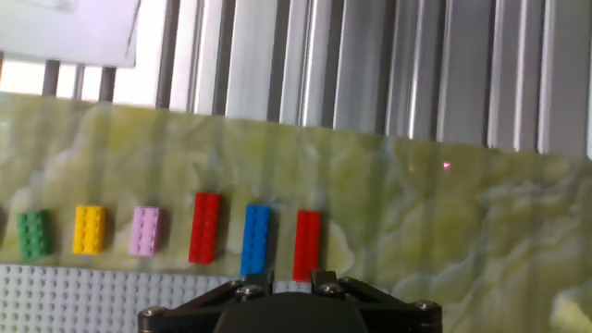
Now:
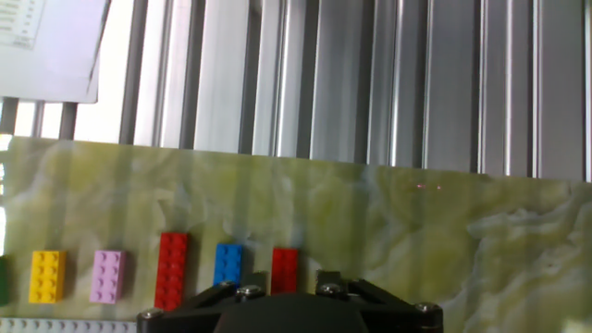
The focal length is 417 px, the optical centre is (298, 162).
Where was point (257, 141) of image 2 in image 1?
[284, 108]
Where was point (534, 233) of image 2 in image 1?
[537, 204]
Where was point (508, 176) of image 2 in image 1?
[516, 150]
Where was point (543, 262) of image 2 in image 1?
[545, 231]
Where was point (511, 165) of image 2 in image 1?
[520, 139]
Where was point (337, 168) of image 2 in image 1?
[358, 138]
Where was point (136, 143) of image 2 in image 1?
[172, 108]
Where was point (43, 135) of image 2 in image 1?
[83, 97]
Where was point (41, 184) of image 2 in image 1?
[82, 143]
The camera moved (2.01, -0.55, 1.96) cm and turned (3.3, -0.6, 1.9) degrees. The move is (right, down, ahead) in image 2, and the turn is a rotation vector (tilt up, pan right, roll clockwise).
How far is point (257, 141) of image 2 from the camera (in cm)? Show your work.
In image 1: (284, 108)
Lens distortion: small
Corrected for the turn = (284, 108) rotated by (-3.3, 0.6, -1.9) degrees = (287, 133)
Disparity in x = 287 - 257 = 30 px
Pixels from centre = 287 - 298 = -11 px
Depth = (focal length * move right - pixels from centre * move ahead) / disparity = (417 * 2.01 - (-11) * 1.96) / 30 = (838.17 - (-21.56)) / 30 = 859.73 / 30 = 28.7 cm
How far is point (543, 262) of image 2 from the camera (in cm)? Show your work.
In image 1: (545, 231)
Lens distortion: small
Corrected for the turn = (545, 231) rotated by (-3.3, 0.6, -1.9) degrees = (556, 248)
Disparity in y = 248 - 262 = -14 px
Pixels from centre = 248 - 162 = 86 px
Depth = (focal length * move down - pixels from centre * move ahead) / disparity = (417 * (-0.55) - 86 * 1.96) / (-14) = (-229.35 - 168.56) / (-14) = -397.91 / (-14) = 28.4 cm
